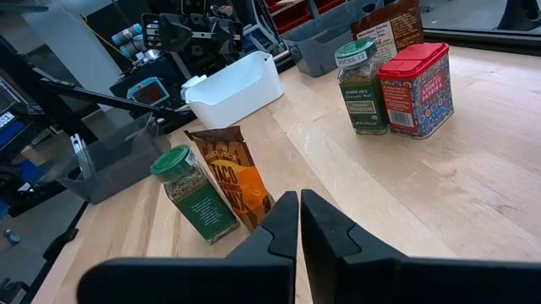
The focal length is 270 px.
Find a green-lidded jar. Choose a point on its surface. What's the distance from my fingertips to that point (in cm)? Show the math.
Where the fingertips would meet: at (297, 199), depth: about 10.9 cm
Green-lidded jar: at (190, 190), depth: about 27.1 cm
Ahead = object depth - fingertip depth = 27.1 - 10.9 = 16.2 cm
Right of the fingertips: about -9.0 cm
Down from the fingertips: about 1.8 cm
Distance = sqrt(ahead^2 + right^2 + down^2) = sqrt(16.2^2 + (-9.0)^2 + 1.8^2) = 18.6 cm
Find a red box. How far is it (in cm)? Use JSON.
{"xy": [414, 76], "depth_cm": 25.8}
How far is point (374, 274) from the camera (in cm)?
4.5
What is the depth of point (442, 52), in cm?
26.6
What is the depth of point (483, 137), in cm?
26.3
